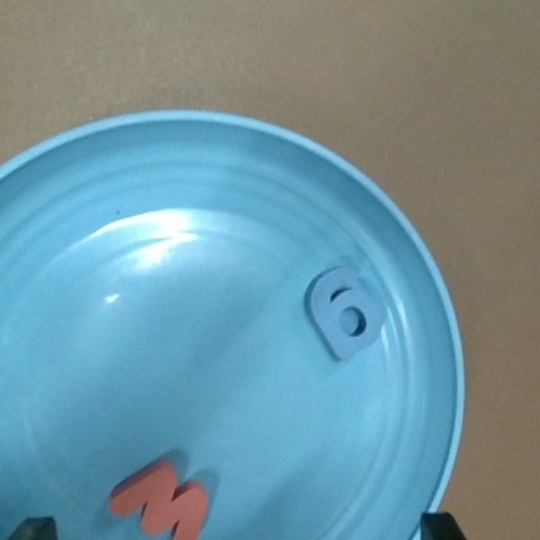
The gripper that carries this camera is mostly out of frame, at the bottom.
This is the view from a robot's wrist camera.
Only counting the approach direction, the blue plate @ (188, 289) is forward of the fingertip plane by 69mm.
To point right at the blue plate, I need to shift 23mm left and 56mm up.
